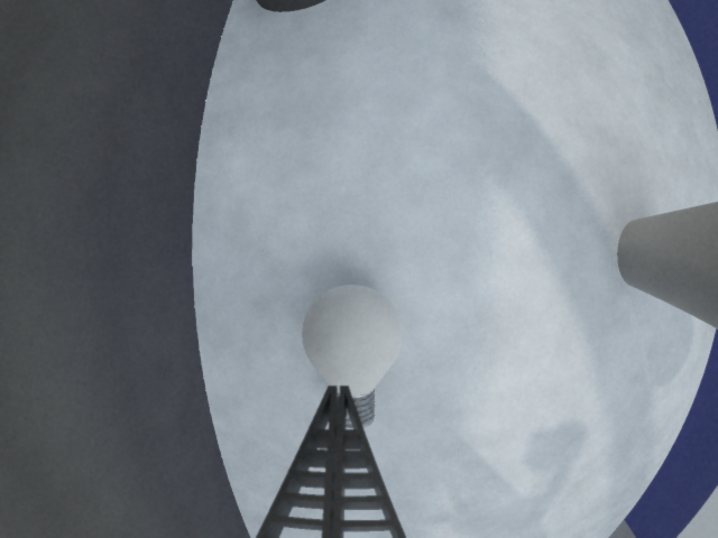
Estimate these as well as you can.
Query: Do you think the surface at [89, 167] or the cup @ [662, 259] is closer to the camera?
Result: cup @ [662, 259]
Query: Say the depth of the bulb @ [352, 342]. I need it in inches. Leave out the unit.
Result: 5.2
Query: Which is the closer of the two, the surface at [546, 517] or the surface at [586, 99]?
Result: surface at [586, 99]
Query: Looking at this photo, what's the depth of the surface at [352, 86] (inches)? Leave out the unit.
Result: 6.7
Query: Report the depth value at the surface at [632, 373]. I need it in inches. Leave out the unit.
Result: 6.5
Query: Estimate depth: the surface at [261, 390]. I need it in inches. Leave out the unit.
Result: 8.1
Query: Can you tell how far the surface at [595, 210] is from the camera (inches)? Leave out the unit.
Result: 6.3
